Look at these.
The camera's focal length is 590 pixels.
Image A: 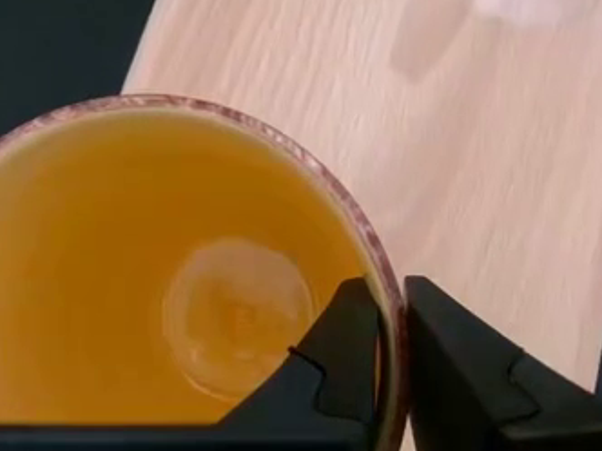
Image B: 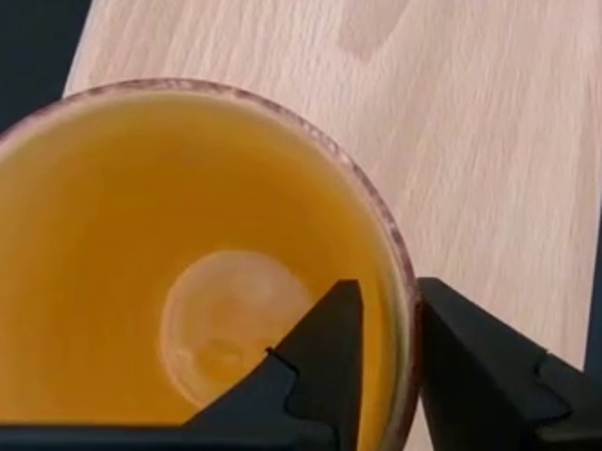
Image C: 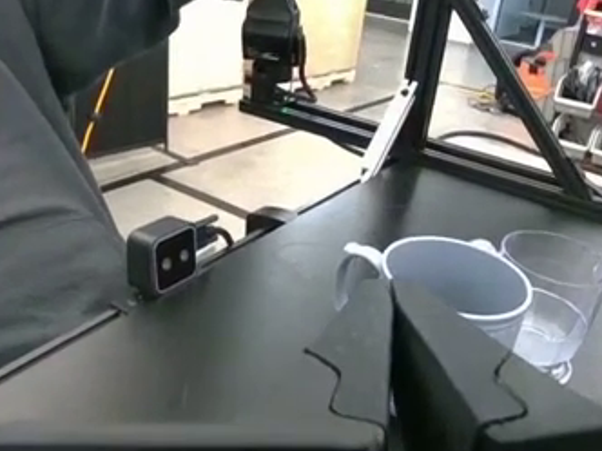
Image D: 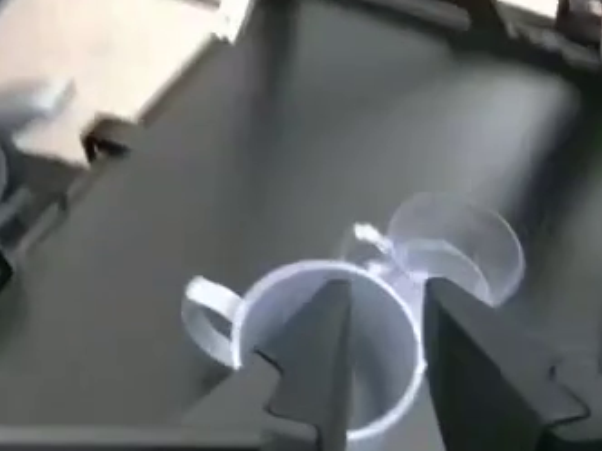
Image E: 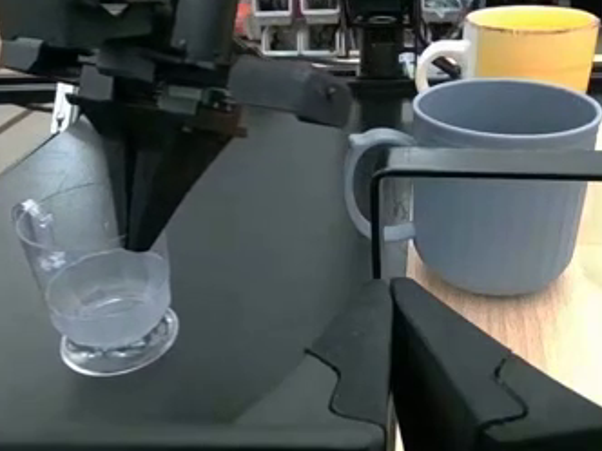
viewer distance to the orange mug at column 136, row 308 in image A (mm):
147
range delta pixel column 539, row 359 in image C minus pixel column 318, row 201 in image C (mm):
-247
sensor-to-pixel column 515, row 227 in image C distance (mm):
624
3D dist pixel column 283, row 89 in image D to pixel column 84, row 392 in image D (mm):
293
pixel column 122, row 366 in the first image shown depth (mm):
144
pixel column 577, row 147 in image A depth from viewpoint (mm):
226
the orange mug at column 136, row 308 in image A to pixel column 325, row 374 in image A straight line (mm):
90
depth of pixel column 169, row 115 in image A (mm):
102
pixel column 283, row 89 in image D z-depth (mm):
509
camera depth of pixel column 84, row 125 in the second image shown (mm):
108
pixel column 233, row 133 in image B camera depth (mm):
111
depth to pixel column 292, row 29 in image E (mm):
2329
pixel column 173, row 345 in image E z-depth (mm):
344
